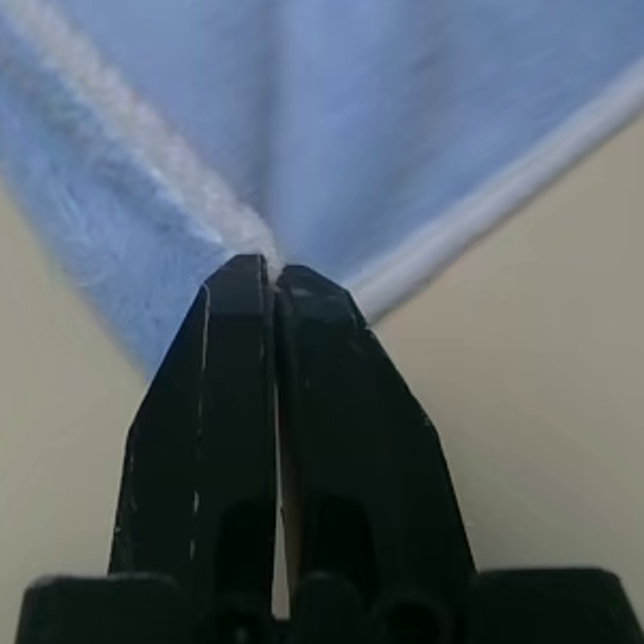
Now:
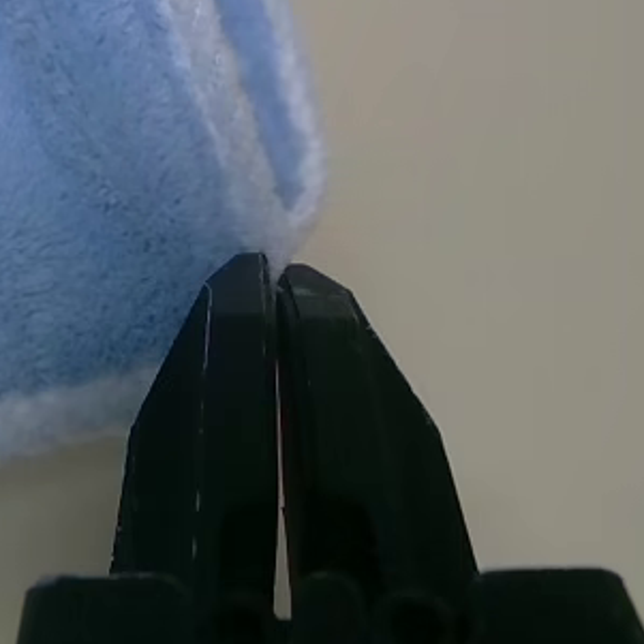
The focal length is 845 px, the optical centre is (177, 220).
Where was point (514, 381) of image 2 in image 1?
out of view
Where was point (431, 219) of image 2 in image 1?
[531, 250]
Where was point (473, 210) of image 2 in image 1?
[574, 231]
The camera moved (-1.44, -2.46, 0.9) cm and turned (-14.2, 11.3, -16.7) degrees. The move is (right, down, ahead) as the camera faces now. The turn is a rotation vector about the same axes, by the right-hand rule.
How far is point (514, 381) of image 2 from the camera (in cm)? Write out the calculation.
Match in image 1: out of view, so can't triangulate
Depth by eye ≈ 20.6 cm
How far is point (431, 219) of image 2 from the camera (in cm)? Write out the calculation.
Match in image 1: (531, 250)
Lens distortion: small
With the camera's turn undone = (531, 250) rotated by (14.2, -11.3, 16.7) degrees = (359, 118)
Disparity in y = 118 - 219 = -101 px
Pixels from centre = 118 - 220 = -102 px
Depth = (focal length × move down - pixels from centre × move ahead) / disparity = (845 × (-2.46) - (-102) × 0.9) / (-101) = (-2078.7 - (-91.8)) / (-101) = -1986.9 / (-101) = 19.7 cm
